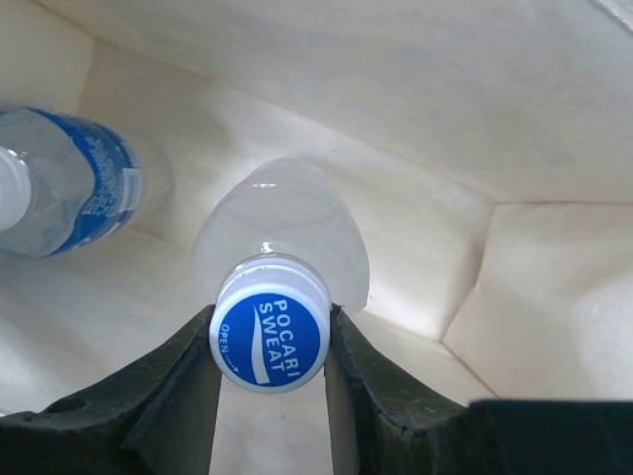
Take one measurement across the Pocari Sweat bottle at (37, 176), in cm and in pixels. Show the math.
Physical size ≈ 5.8 cm
Edges: (20, 253), (52, 113)
Apparent size = √((52 − 20)² + (253 − 113)²) = 144 px
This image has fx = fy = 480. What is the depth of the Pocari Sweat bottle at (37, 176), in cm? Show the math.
Distance from the camera = focal length × physical size / apparent size = 480 × 5.8 / 144 = 19.3 cm
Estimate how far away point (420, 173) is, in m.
0.35
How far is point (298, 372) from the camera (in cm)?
11.7
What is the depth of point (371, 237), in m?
0.36
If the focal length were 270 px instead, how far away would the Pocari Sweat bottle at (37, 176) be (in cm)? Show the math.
Distance from the camera = focal length × physical size / apparent size = 270 × 5.8 / 144 = 10.9 cm
